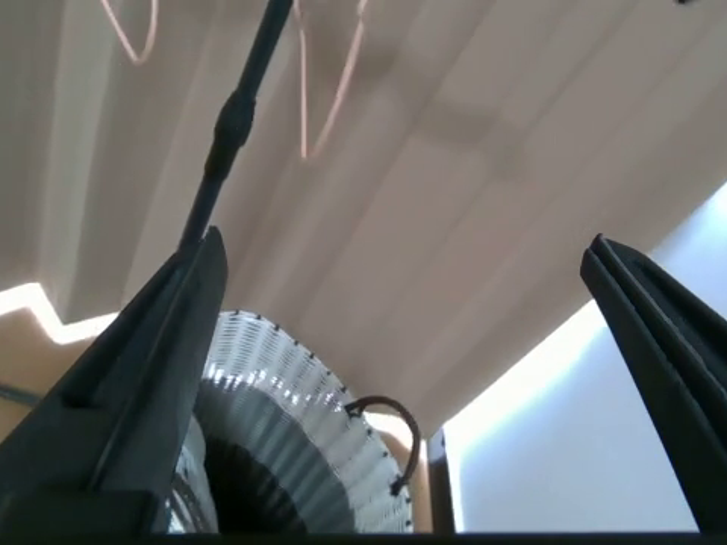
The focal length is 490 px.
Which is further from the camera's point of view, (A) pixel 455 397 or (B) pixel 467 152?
(A) pixel 455 397

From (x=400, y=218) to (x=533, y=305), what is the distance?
0.347 metres

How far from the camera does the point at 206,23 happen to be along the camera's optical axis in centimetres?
67.3

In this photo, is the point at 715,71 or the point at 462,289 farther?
the point at 462,289

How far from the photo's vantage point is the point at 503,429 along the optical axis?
1.064m

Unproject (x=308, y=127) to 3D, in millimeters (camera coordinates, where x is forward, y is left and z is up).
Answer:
(779, 85, 226)

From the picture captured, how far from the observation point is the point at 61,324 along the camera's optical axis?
40.06 inches

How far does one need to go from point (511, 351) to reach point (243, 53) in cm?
77.1

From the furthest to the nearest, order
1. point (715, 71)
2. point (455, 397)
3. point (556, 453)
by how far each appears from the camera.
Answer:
1. point (455, 397)
2. point (556, 453)
3. point (715, 71)

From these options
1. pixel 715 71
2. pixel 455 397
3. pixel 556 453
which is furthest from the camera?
pixel 455 397

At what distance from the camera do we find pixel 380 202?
87.4 cm

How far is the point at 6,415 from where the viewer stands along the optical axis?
871 millimetres

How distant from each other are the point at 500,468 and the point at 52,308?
0.989 m

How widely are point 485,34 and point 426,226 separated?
339 mm

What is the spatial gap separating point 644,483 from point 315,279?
666 mm

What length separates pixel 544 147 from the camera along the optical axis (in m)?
0.806

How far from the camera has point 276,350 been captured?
30.50 inches

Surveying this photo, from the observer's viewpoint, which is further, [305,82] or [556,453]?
[556,453]

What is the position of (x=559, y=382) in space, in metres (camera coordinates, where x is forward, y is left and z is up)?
(0.967, -0.389, -0.217)

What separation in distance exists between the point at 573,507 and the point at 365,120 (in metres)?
0.751

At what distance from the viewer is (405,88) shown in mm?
741

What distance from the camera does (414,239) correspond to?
0.934 meters

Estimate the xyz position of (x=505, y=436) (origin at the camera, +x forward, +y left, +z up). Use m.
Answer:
(1.052, -0.305, -0.352)
